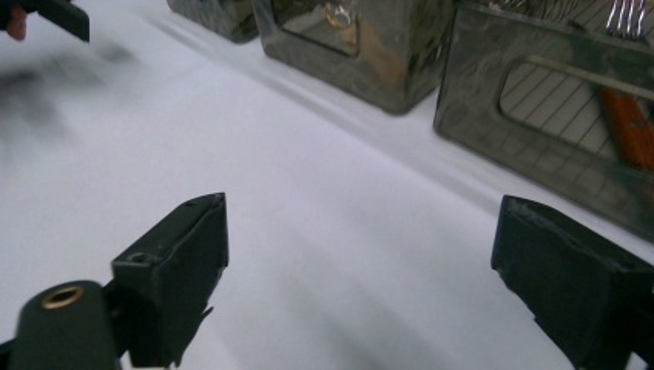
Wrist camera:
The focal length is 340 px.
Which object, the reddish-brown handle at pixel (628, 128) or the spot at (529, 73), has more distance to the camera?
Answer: The spot at (529, 73).
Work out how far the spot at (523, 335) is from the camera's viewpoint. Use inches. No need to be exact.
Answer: 5in.
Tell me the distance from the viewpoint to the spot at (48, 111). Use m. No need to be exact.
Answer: 0.27m.
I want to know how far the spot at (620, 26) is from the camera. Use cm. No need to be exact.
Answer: 26cm.
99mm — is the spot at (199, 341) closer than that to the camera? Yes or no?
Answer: No.
